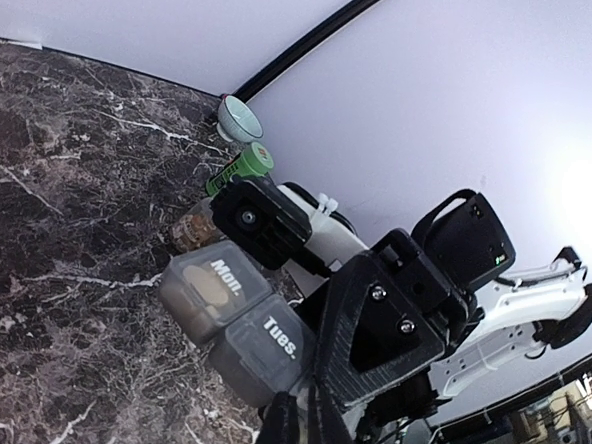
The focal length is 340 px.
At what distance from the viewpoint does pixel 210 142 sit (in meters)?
0.629

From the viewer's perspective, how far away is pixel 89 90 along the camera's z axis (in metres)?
0.412

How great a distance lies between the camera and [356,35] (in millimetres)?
745

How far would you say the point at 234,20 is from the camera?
59.7 cm

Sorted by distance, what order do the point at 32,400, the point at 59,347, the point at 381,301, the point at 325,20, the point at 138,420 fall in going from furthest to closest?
1. the point at 325,20
2. the point at 138,420
3. the point at 59,347
4. the point at 32,400
5. the point at 381,301

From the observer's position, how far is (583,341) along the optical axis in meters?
0.568

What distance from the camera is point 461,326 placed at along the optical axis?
0.167m

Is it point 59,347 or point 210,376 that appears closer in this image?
point 59,347

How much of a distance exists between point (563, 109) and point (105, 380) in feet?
2.935

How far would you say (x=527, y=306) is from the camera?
29.1 cm

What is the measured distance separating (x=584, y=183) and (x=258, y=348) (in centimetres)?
78.4

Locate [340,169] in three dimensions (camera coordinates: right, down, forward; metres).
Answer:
(0.103, -0.122, 0.788)

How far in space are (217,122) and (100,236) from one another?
1.422 ft

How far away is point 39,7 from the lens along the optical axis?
320 millimetres

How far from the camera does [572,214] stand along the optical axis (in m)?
0.573

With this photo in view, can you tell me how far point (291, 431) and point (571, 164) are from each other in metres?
0.790

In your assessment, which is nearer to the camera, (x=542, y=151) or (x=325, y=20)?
(x=542, y=151)

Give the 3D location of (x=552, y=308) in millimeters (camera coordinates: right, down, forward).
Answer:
(283, 95, 298)

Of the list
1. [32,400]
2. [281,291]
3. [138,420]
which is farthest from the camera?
[281,291]

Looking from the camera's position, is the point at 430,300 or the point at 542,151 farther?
the point at 542,151

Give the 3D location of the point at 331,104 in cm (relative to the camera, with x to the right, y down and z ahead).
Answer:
(8.5, -28.0, 78.6)

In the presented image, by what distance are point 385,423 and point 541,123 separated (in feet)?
2.250

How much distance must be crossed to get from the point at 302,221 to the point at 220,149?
19.77 inches
